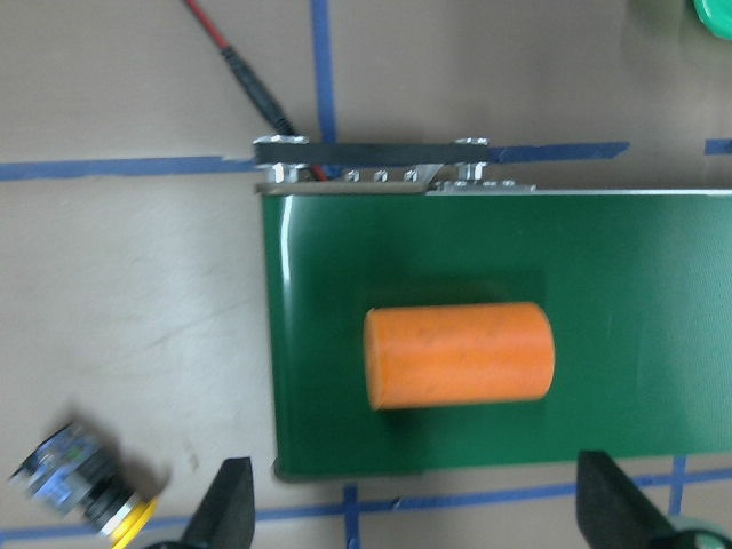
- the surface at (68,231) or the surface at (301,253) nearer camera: The surface at (301,253)
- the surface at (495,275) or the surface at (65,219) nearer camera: The surface at (495,275)
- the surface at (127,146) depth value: 306 mm
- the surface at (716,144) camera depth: 338 mm
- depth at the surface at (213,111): 306 mm
